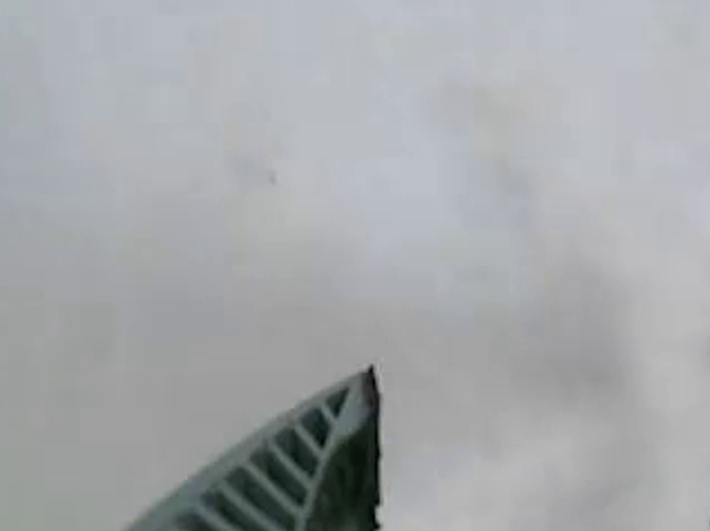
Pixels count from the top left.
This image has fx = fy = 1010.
What distance separates the point at (644, 471) from the camera? Use centimeters. Roughly is fine.
about 14 cm
Depth estimate for the point at (157, 161), please. Use centimeters. Roughly is fine.
about 15 cm
How far from the point at (347, 367) is the point at (106, 438)? Use centimeters. Roughly is fine.
about 4 cm
Calculate the distance from the point at (514, 221) to the point at (523, 146). Use centimeters. Roughly is fine.
about 1 cm
Estimate depth: the point at (523, 146). Use centimeters. Roughly is fine.
about 14 cm
What's the spatial distance between the point at (650, 155) and the point at (157, 161)? Use centimeters. Roughly is fine.
about 7 cm
